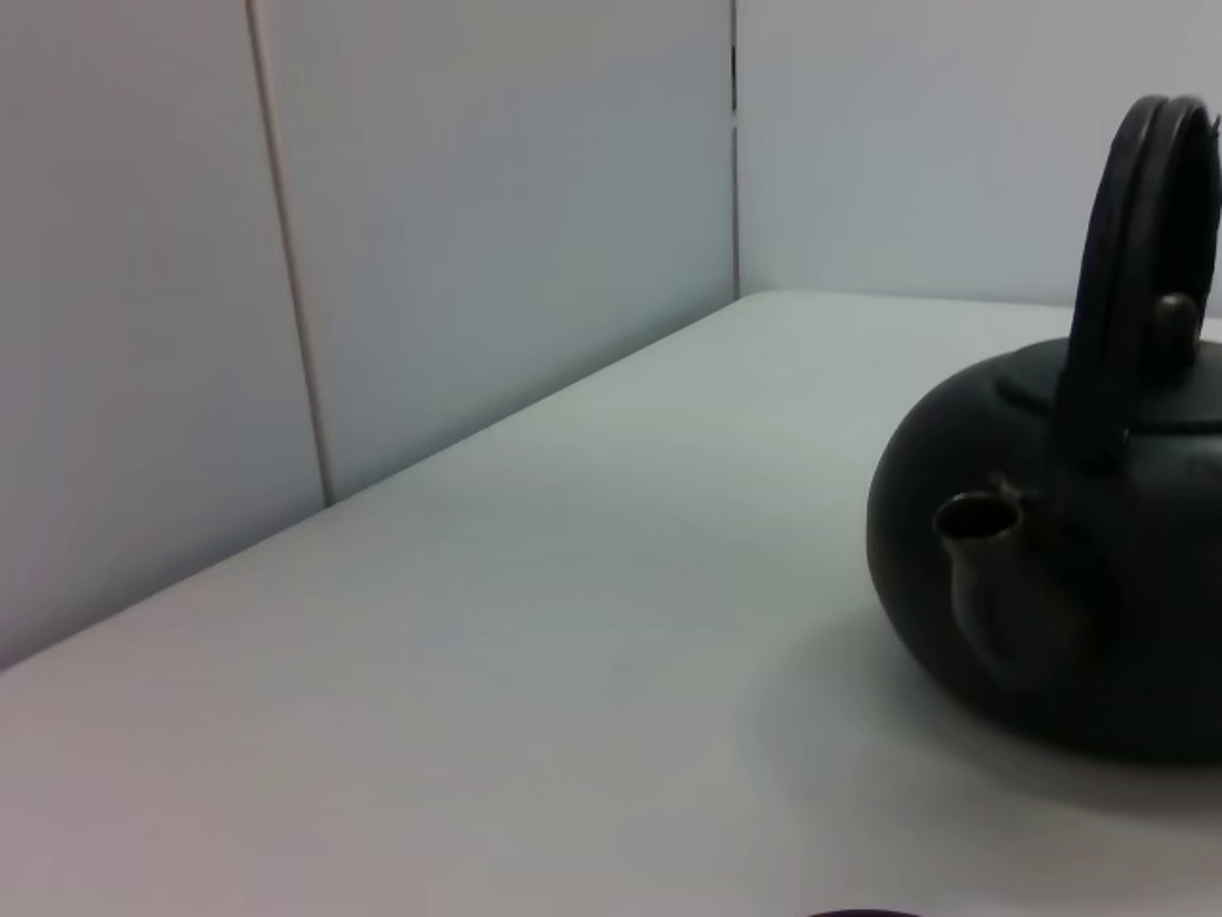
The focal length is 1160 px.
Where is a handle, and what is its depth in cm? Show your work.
Pixel: (1152, 239)
Opposite edges: (1107, 469), (1181, 98)
Apparent size = √((1181 − 1107)² + (469 − 98)²) = 378 px
True size ≈ 9.0 cm
Depth = focal length × true size ÷ apparent size = 1160 × 9.0 ÷ 378 = 27.6 cm
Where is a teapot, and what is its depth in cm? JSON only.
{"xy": [1083, 606], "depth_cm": 25.1}
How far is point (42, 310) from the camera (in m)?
0.366
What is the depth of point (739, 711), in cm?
32.2
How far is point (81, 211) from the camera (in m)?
0.371
